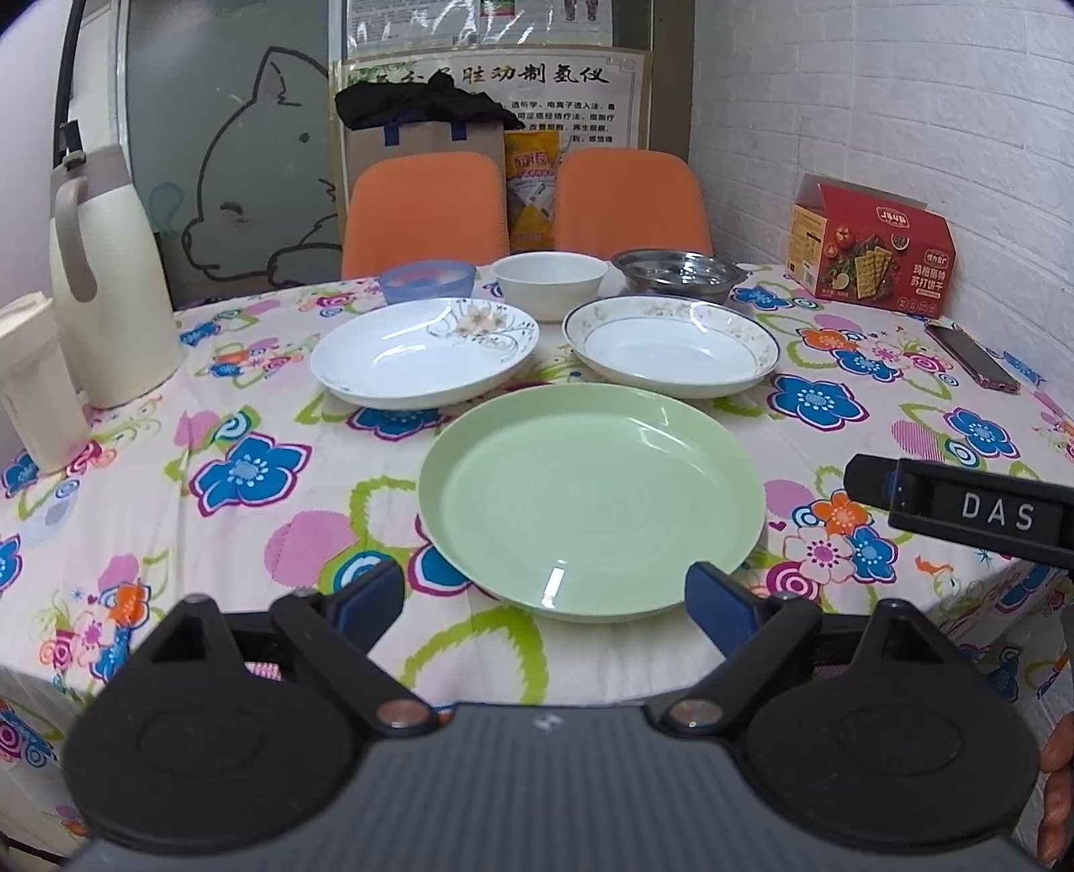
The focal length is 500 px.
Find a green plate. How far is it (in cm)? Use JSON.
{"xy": [576, 501], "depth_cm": 27.5}
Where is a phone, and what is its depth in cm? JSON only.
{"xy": [952, 340], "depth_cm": 48.6}
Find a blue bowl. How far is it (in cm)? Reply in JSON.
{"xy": [456, 283], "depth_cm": 45.6}
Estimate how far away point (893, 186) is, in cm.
62.4
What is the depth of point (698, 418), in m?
0.31
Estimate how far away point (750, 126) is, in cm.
101.3
